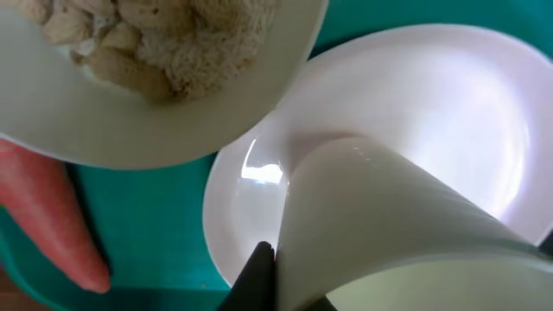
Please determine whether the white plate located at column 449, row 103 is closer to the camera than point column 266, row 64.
nope
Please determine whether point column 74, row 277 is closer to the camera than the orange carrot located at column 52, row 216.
nope
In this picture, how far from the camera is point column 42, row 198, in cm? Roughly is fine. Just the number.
12
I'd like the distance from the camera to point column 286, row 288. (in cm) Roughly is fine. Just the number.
6
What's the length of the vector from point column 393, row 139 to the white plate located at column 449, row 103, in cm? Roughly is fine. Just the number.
3
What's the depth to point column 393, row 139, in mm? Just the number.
136
